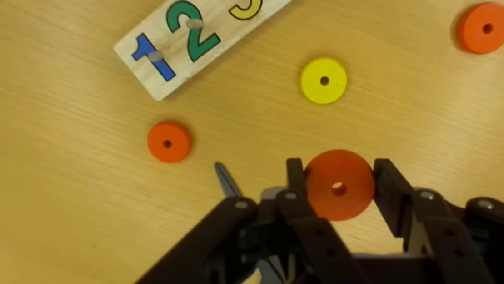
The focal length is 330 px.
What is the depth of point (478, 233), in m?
0.11
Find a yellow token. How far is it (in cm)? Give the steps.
Location: (323, 79)
Opposite edges: (324, 57), (324, 103)
Size in the image = 103 − 57 = 46 px
Physical size ≈ 3.6 cm
Depth = focal length × physical size ÷ size in the image = 330 × 3.6 ÷ 46 = 25.8 cm
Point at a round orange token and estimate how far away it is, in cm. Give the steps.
Location: (169, 136)
Opposite edges: (147, 142), (191, 142)
Size in the image = 191 − 147 = 44 px
Physical size ≈ 3.7 cm
Depth = focal length × physical size ÷ size in the image = 330 × 3.7 ÷ 44 = 27.8 cm
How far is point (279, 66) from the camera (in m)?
0.27
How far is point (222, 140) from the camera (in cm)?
29.0
